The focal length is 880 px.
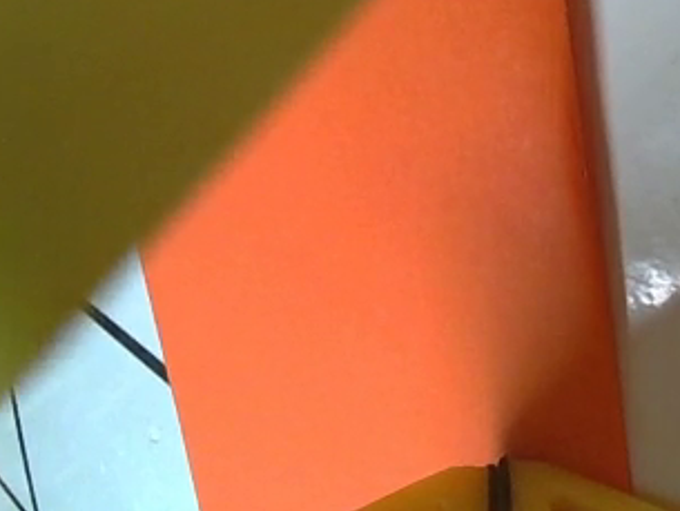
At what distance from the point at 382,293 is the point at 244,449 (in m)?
0.052

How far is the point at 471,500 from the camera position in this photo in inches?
3.23

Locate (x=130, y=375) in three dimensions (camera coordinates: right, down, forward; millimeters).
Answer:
(-39, 22, 177)

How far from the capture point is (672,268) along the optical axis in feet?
0.230

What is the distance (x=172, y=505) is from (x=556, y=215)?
12.5cm

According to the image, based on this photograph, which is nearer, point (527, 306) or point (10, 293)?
point (10, 293)

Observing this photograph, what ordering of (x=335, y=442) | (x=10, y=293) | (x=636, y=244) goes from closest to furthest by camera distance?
1. (x=10, y=293)
2. (x=636, y=244)
3. (x=335, y=442)

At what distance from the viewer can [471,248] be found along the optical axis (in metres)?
0.088

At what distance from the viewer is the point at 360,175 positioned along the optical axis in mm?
97

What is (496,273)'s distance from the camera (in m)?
0.086

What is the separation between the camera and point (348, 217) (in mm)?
101

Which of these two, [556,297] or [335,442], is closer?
[556,297]

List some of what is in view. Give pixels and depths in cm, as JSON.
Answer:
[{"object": "paper", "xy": [395, 248], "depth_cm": 9.6}]

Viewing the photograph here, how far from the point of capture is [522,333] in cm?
8.6

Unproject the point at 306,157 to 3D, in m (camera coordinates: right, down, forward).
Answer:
(-0.004, -0.011, 0.104)

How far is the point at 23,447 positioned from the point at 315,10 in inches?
9.79

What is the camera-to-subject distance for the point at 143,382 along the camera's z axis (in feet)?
0.565

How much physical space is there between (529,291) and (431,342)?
17 mm
